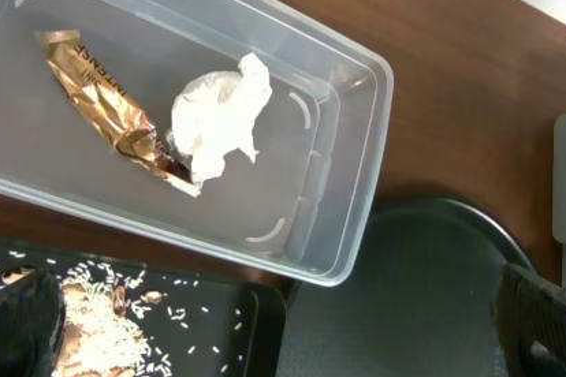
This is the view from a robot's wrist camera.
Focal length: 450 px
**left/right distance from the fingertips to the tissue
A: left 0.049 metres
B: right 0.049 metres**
A

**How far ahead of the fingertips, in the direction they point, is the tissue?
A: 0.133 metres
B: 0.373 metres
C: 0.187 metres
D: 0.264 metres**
D

